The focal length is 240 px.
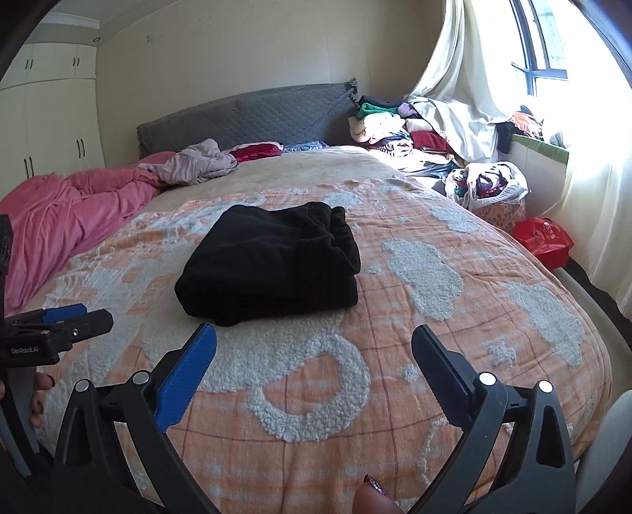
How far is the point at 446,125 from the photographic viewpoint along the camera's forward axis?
4.439 ft

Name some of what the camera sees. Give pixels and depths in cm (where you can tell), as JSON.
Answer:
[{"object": "wardrobe", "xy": [51, 118]}, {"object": "headboard", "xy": [245, 114], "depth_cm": 181.0}]

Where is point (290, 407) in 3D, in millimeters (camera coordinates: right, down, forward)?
(-18, 114, 162)

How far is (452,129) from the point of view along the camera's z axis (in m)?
1.348

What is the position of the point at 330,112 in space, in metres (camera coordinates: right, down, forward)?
(0.141, -1.276, 1.833)

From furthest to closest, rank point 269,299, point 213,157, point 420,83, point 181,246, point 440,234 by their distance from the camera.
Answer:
point 420,83 > point 213,157 > point 181,246 > point 440,234 > point 269,299

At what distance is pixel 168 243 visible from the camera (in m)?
0.452

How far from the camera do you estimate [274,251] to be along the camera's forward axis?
25.2cm

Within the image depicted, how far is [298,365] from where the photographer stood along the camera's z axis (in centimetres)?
19.4

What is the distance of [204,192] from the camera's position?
88.7cm

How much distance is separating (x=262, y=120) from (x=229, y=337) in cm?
209.6

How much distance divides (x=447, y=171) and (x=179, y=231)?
5.661ft

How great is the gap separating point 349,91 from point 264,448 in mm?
2320

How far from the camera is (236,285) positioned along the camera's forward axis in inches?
8.76

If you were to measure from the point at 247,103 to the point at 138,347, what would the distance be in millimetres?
2200

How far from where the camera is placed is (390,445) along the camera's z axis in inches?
4.83

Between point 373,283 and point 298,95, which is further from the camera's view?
point 298,95

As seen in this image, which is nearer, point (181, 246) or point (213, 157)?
point (181, 246)
